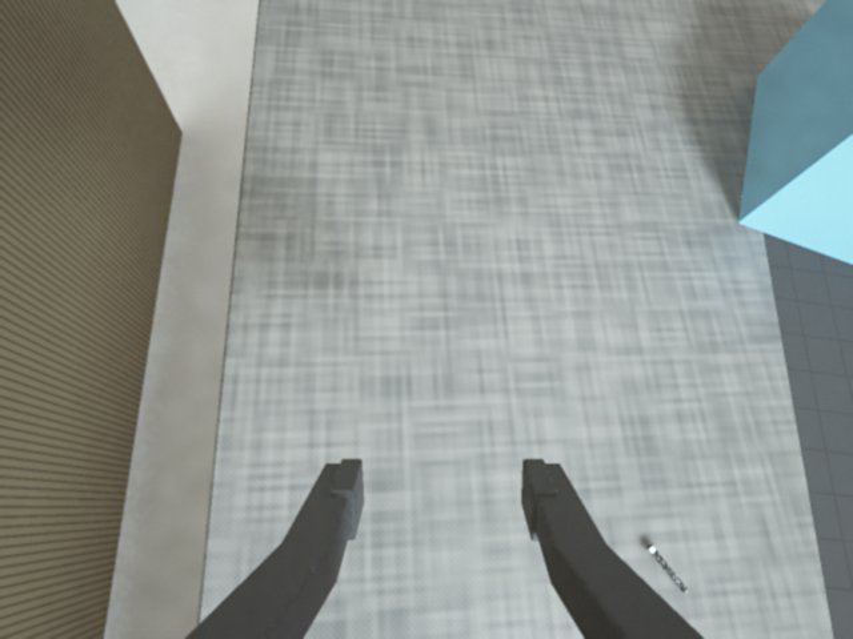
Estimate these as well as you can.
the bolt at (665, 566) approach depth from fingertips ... 8 centimeters
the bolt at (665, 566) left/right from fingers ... 10 centimeters right
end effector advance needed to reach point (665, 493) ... 10 centimeters
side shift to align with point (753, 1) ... 23 centimeters right
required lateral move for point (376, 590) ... left
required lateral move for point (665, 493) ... right
